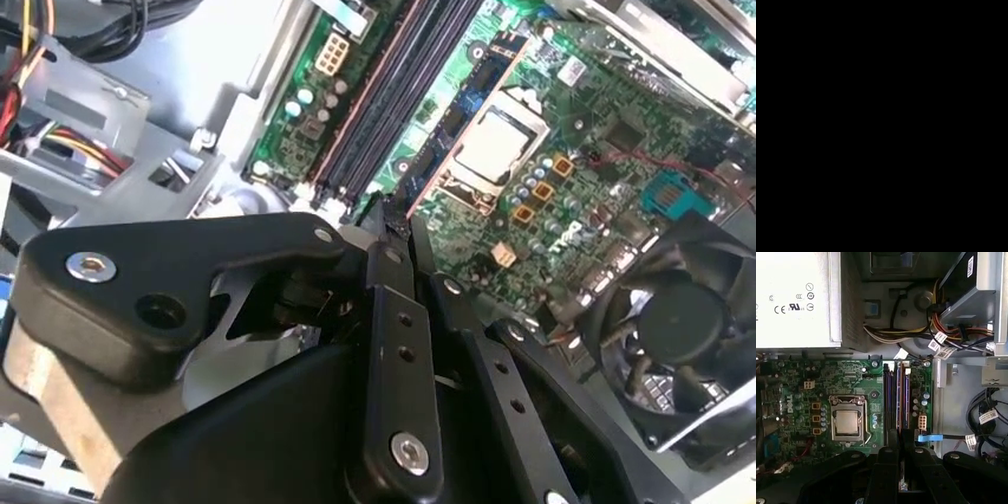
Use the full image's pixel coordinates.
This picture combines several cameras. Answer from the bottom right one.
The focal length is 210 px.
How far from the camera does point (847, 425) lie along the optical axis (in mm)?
294

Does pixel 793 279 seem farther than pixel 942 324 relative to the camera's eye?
No

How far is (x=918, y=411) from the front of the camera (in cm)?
28.8

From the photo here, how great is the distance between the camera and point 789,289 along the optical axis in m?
0.14

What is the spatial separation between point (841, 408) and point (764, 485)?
5.46 inches

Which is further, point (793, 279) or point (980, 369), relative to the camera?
point (980, 369)

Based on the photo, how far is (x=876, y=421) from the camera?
296 millimetres

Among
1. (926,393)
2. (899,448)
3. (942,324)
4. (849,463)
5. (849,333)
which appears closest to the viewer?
(849,463)

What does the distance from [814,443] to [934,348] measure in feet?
0.71

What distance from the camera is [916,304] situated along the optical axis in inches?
11.42

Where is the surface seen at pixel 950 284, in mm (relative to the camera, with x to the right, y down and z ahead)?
(67, -90, 200)

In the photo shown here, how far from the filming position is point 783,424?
0.30 meters

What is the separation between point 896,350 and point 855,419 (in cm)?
11.4

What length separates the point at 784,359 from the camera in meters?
0.30

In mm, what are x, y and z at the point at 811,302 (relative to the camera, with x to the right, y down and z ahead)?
(-49, -52, 144)

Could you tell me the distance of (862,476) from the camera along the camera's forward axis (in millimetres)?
109

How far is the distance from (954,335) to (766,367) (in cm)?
25.4
